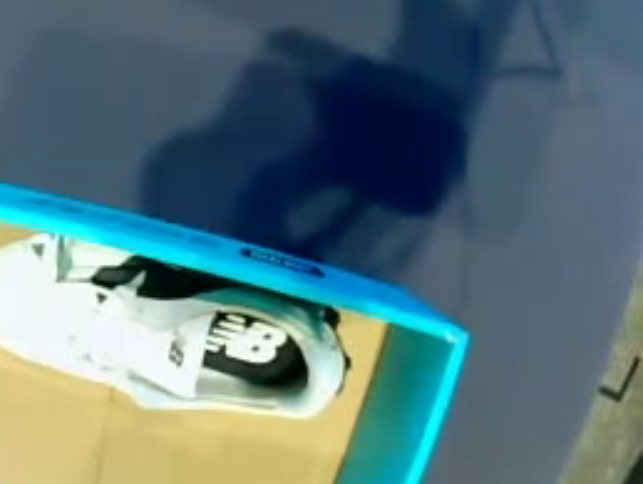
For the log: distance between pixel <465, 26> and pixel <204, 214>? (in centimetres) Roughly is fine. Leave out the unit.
28
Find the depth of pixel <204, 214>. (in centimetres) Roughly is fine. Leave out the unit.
41
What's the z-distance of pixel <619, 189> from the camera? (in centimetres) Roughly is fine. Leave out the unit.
45
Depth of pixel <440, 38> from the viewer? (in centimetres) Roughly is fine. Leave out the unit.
42
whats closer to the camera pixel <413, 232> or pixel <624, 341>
pixel <413, 232>
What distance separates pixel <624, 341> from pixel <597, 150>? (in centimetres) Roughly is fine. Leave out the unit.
114
